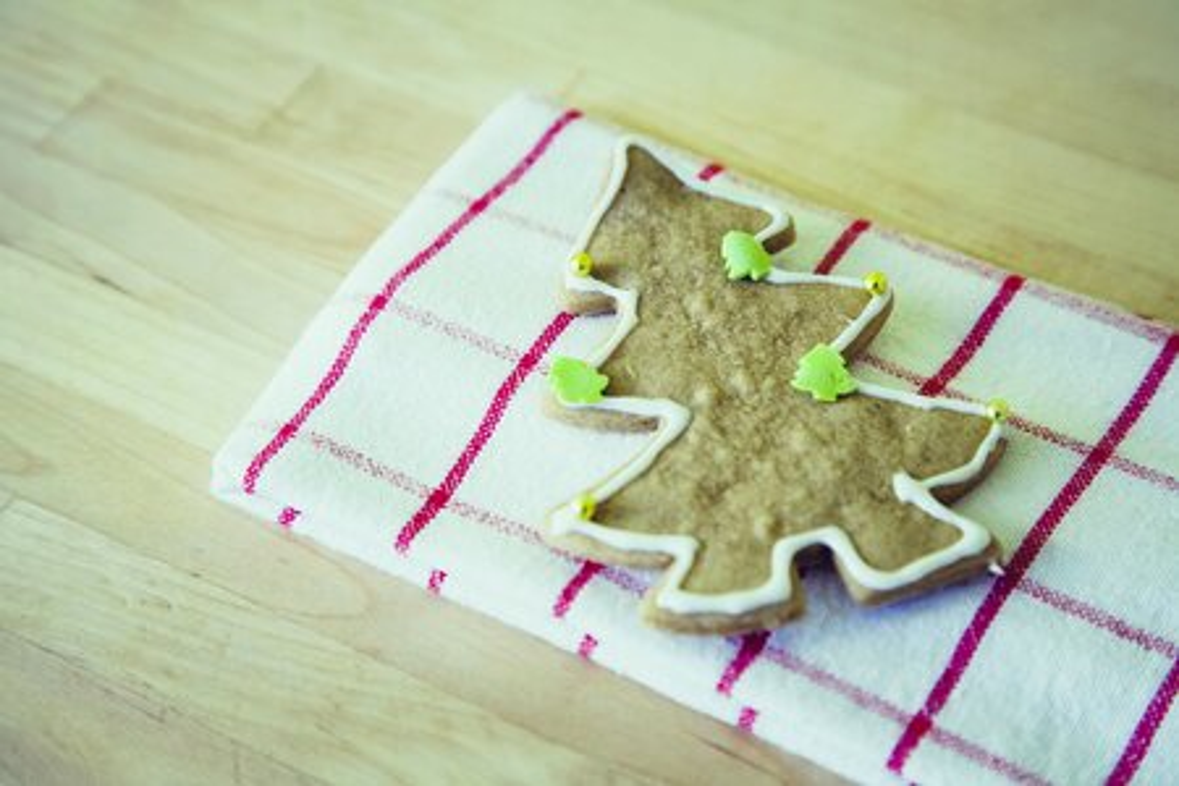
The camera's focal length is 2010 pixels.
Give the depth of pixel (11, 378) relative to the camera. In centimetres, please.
The depth is 42.3 centimetres.
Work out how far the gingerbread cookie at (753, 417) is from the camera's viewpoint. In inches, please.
Its depth is about 14.7 inches.
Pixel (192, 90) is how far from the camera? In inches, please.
Pixel (192, 90) sits about 18.9 inches away.
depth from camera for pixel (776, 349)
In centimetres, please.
38.4 centimetres or so.
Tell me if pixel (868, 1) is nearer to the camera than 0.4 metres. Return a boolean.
False
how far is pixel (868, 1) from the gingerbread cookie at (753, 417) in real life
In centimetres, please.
Best guess: 16.2 centimetres.
